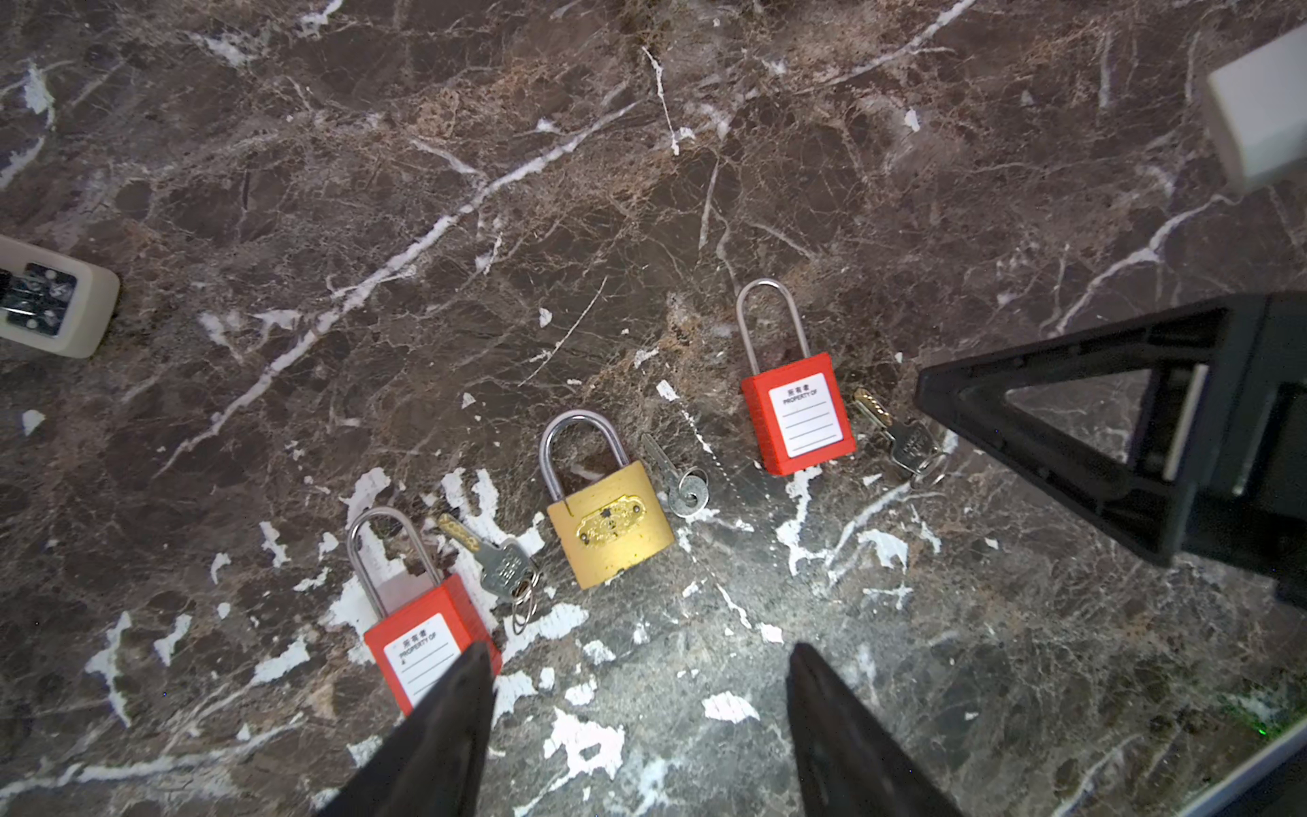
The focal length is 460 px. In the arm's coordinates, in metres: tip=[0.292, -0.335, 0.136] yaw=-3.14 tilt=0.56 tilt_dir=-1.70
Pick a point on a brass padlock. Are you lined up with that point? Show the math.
Brass padlock: pixel (608, 523)
Going straight down, the gripper lands at: (611, 555)
Offset right in the picture ≈ -0.002 m
Offset up in the picture ≈ 0.013 m
Picture right, in the arm's axes = (cos(yaw), sin(yaw)) = (cos(-3.14), sin(-3.14)) = (-1.000, -0.002)
Picture up, in the arm's axes = (-sin(yaw), cos(yaw)) = (0.002, -1.000)
Move = offset right × picture right + offset up × picture up = -0.002 × (-1.000, -0.002) + 0.013 × (0.002, -1.000) = (0.002, -0.013) m
New position = tip + move = (0.292, -0.335) + (0.002, -0.013) = (0.294, -0.348) m
Distance to move = √(0.002² + (-0.013)²) = 0.013 m
Lined up (within 0.02 m)? 0.013 < 0.02, so yes
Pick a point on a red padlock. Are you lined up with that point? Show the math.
Red padlock: pixel (417, 637)
Going straight down, the gripper lands at: (611, 555)
Offset right in the picture ≈ -0.081 m
Offset up in the picture ≈ -0.030 m
Picture right, in the arm's axes = (cos(yaw), sin(yaw)) = (cos(-3.14), sin(-3.14)) = (-1.000, -0.002)
Picture up, in the arm's axes = (-sin(yaw), cos(yaw)) = (0.002, -1.000)
Move = offset right × picture right + offset up × picture up = -0.081 × (-1.000, -0.002) + (-0.030) × (0.002, -1.000) = (0.081, 0.030) m
New position = tip + move = (0.292, -0.335) + (0.081, 0.030) = (0.373, -0.305) m
Distance to move = √(0.081² + 0.030²) = 0.086 m
Lined up (within 0.02 m)? 0.086 ≥ 0.02, so no
